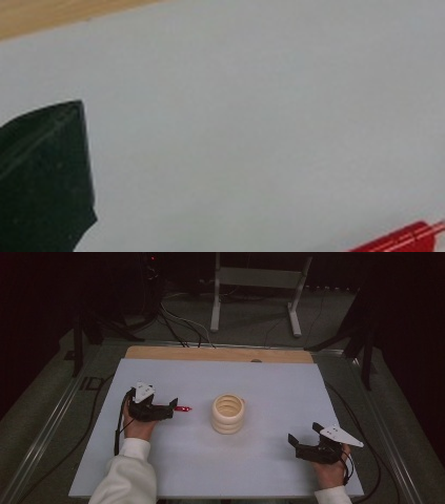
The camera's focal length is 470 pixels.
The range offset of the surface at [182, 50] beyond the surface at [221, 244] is 0.093 metres.
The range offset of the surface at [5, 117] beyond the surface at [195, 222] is 0.056 metres.
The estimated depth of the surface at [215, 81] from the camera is 0.271 metres.
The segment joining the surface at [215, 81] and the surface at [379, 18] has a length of 0.122 metres.
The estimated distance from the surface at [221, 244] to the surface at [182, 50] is 0.136 metres.
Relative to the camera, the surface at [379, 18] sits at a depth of 0.302 metres.
